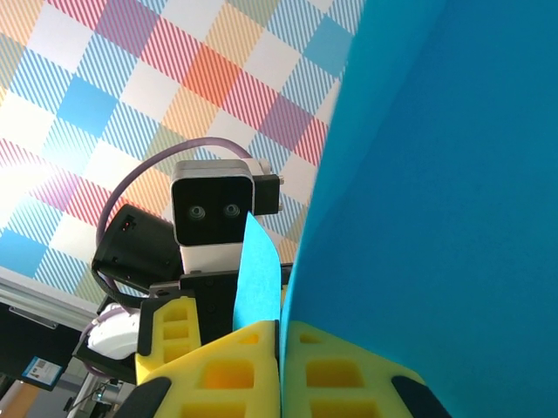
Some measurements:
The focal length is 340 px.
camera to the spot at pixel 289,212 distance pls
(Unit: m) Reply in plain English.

The spot at pixel 289,212 sits about 0.773 metres away.

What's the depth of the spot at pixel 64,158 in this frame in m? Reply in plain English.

Looks like 0.653 metres.

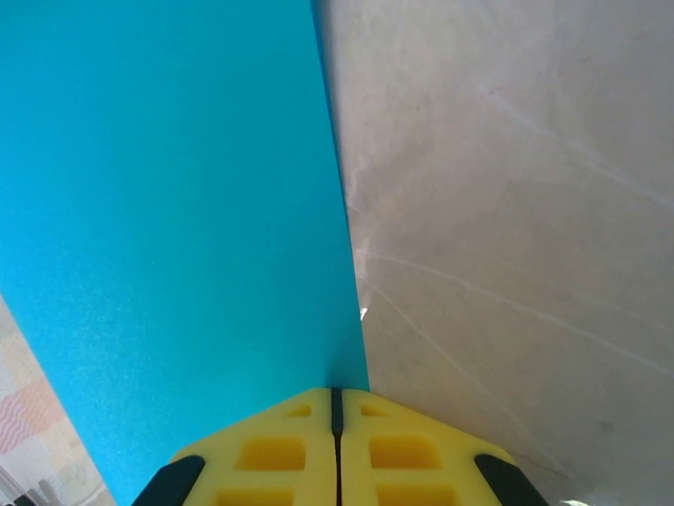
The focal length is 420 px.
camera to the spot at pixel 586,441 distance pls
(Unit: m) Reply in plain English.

The spot at pixel 586,441 sits about 0.064 metres away.

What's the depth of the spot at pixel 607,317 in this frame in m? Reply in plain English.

Looks like 0.055 metres.

